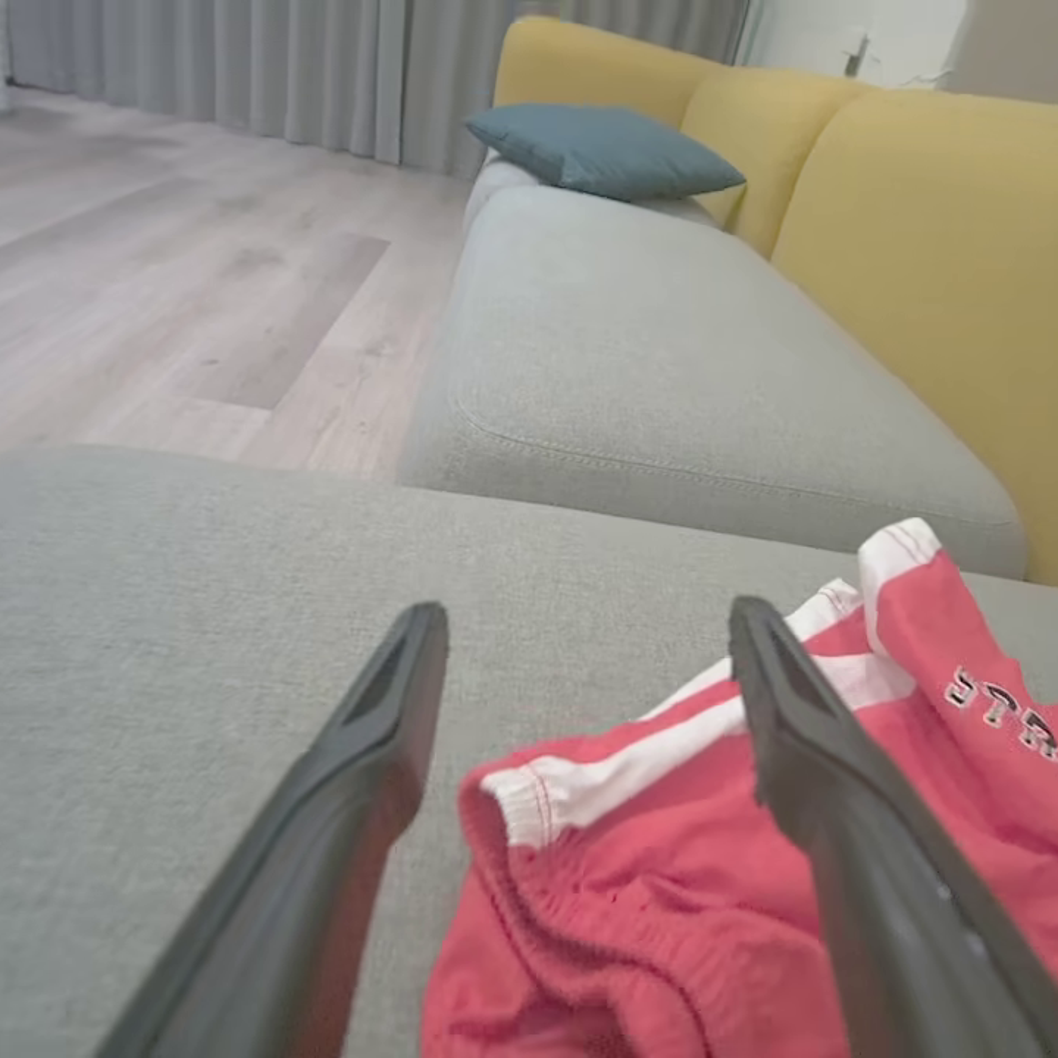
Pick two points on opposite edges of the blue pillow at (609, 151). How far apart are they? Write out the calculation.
Physical size ≈ 64.6 cm
Endpoints: (467, 123), (744, 178)
Size in pixels = √((744 - 467)² + (178 - 123)²) = 282 px
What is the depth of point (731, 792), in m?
0.216
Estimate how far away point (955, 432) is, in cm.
81.5
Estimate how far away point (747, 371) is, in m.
0.684
